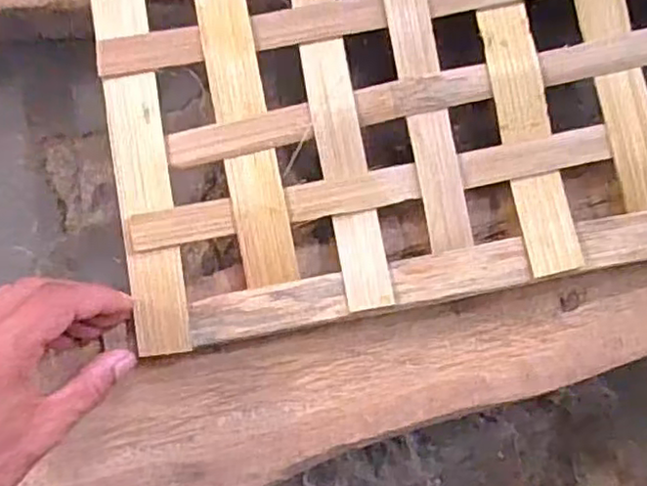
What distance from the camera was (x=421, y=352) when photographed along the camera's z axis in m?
0.376

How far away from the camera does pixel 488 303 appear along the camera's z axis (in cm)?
37.4

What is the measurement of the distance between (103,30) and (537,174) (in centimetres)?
25.7

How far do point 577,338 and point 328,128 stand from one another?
18.3 centimetres

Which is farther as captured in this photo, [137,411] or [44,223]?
[44,223]

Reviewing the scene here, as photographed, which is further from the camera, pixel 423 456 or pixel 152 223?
pixel 423 456

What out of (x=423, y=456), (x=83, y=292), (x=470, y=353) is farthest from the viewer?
(x=423, y=456)

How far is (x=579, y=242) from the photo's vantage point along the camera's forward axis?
35.6cm

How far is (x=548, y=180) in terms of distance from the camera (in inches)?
14.30

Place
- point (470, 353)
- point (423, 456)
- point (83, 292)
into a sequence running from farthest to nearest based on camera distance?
point (423, 456)
point (470, 353)
point (83, 292)

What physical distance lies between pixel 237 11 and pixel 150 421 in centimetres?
23.5

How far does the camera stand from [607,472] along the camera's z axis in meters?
0.418

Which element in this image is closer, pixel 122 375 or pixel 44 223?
pixel 122 375

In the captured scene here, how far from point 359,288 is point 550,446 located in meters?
0.171

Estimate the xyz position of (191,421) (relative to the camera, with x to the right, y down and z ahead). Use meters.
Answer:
(-0.072, 0.099, 0.380)

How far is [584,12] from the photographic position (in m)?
0.363

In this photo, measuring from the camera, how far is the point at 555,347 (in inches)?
14.53

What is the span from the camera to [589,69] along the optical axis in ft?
1.183

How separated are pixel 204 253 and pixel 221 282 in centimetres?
6.7

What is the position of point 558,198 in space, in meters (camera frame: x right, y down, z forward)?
(0.131, -0.025, 0.362)

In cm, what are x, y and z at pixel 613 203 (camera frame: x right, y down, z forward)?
(16.5, -2.2, 36.6)

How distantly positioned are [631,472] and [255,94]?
33.1cm

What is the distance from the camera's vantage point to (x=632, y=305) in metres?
0.365
